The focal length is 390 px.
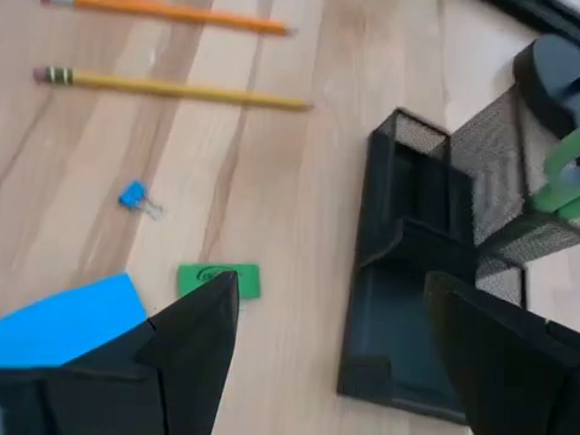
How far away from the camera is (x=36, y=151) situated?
0.218m

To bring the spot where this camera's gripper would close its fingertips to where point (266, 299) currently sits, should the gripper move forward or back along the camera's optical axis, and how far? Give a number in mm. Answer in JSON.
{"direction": "forward", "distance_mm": 128}

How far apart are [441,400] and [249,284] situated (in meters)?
0.143

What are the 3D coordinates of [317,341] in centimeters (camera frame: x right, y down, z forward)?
(1.7, 7.6, 23.9)

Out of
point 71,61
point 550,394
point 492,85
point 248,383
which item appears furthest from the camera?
point 492,85

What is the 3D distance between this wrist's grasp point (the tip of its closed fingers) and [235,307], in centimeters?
2.7

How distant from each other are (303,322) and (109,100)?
0.184 meters

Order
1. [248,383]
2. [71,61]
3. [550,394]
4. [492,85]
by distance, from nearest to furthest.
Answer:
[550,394], [248,383], [71,61], [492,85]

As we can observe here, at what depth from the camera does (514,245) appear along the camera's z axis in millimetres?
238

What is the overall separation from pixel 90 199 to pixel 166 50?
0.127 metres

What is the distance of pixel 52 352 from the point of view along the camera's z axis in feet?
0.580

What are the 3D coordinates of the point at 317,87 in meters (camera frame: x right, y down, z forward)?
(0.022, -0.107, 0.324)

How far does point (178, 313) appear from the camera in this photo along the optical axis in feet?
0.254

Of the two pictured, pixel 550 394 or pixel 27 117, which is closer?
pixel 550 394

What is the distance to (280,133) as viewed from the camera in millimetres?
291

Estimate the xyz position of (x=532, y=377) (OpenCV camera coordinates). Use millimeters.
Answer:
(40, 27, 64)

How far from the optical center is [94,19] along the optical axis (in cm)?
26.5

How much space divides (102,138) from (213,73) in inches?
3.79

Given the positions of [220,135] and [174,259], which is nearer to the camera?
[174,259]

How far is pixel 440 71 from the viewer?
0.403 m

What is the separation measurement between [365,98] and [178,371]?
31.7 cm

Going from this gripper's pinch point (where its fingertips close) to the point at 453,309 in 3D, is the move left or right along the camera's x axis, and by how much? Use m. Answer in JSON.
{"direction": "right", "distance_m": 0.026}

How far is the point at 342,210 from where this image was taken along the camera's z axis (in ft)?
0.938

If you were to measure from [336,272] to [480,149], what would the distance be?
135 millimetres

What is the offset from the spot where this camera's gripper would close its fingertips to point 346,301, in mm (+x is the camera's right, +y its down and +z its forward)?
(26, 36, 149)

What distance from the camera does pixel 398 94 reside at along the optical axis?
36.2 cm

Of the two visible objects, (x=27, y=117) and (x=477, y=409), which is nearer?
(x=477, y=409)
